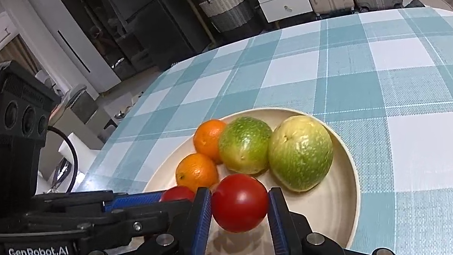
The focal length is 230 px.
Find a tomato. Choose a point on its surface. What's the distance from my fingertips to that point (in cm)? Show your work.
Where the fingertips would meet: at (240, 203), depth ≈ 12.9 cm
Tomato: at (239, 200), depth ≈ 10.6 cm
Forward = object depth - fingertip depth = 10.6 - 12.9 = -2.3 cm
Right of the fingertips ≈ -0.1 cm
Down from the fingertips ≈ -0.8 cm
Straight-line distance = sqrt(forward^2 + right^2 + down^2) = sqrt((-2.3)^2 + (-0.1)^2 + (-0.8)^2) = 2.4 cm
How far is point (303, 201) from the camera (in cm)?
17.2
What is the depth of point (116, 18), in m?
2.106
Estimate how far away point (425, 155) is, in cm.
14.5
